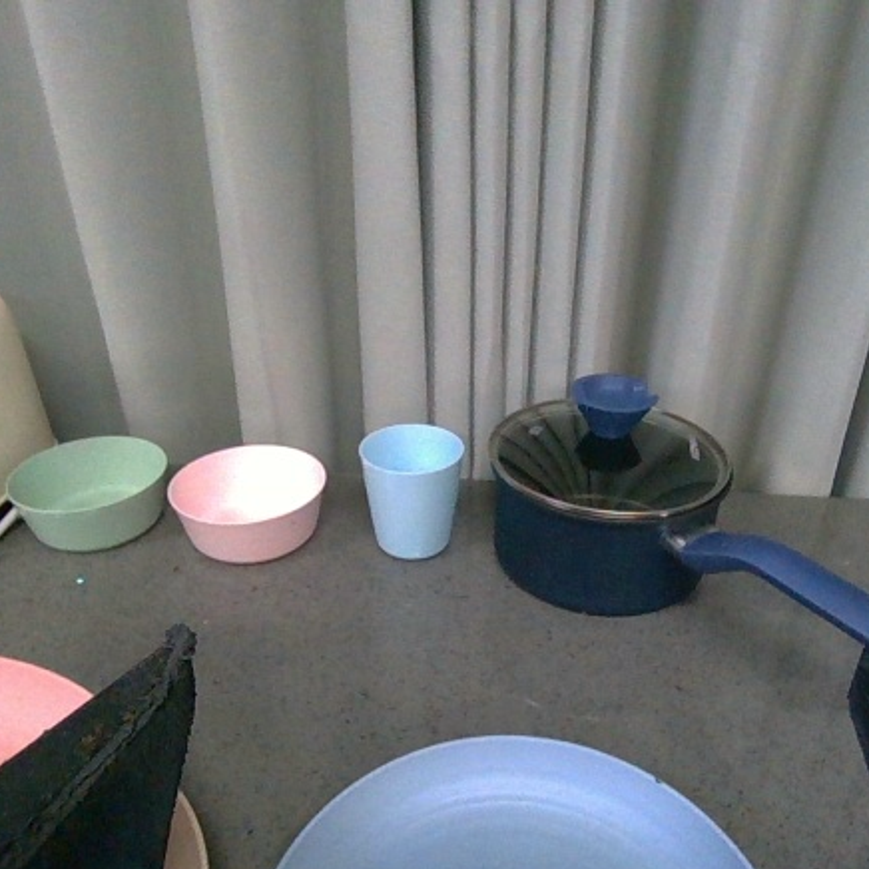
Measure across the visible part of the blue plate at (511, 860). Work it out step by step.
Actual span ≈ 20.0 cm
Edge pixels: (289, 846), (736, 846)
Span in pixels = 736 − 289 = 447 px
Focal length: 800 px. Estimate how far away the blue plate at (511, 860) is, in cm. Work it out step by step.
Depth = focal length × actual span ÷ span in pixels = 800 × 20.0 ÷ 447 = 35.8 cm
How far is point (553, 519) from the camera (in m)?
0.511
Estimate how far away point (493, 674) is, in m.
0.489
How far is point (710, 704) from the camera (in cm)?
47.1
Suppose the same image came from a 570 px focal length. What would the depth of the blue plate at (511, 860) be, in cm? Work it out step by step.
Depth = focal length × actual span ÷ span in pixels = 570 × 20.0 ÷ 447 = 25.5 cm
